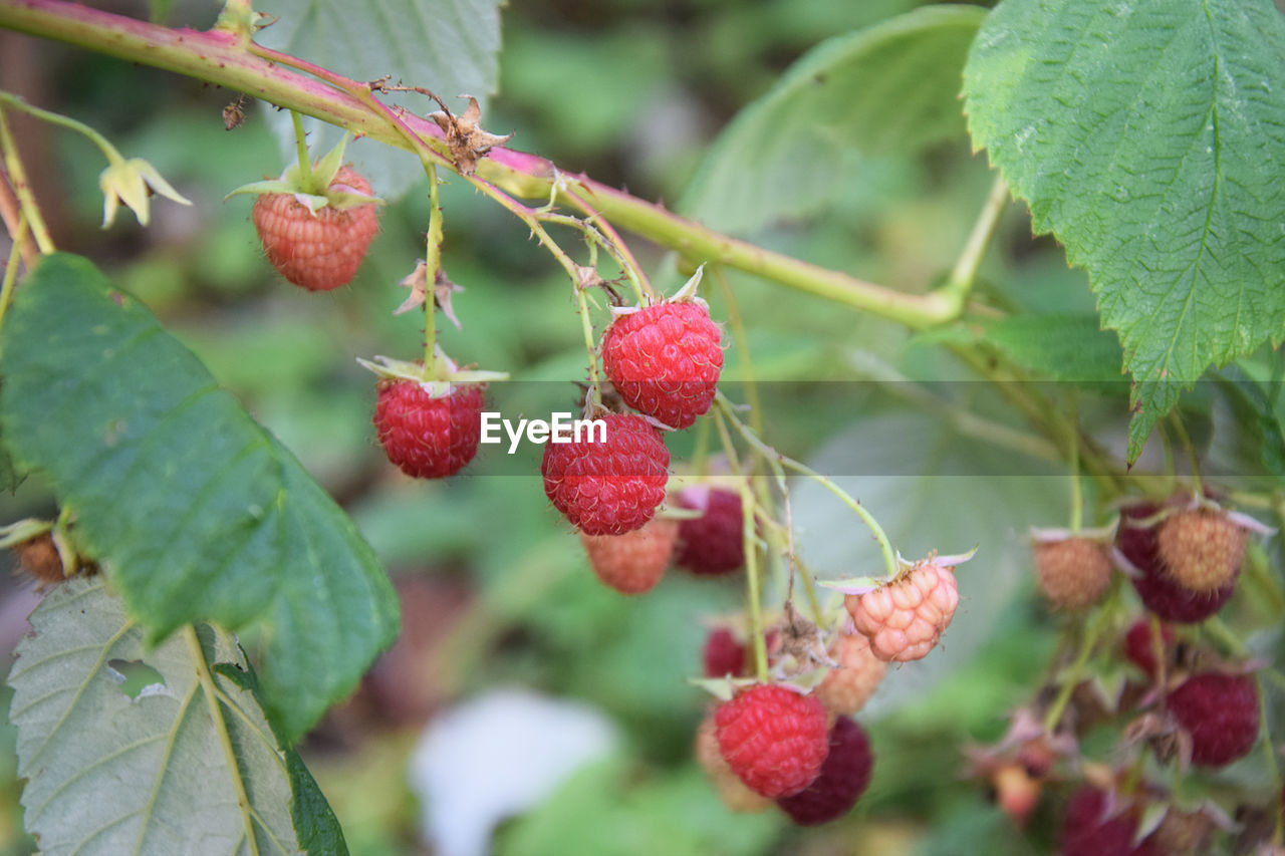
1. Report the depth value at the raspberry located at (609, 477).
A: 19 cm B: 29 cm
A
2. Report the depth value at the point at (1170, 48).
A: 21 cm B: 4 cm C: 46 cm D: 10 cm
A
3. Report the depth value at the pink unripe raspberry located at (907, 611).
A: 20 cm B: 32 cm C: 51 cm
A
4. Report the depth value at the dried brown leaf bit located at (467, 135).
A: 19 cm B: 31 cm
A
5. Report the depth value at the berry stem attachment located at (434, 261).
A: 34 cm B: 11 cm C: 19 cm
C
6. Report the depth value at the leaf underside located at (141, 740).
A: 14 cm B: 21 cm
B
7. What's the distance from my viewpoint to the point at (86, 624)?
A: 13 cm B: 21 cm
B
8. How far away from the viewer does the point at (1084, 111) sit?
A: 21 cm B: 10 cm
A
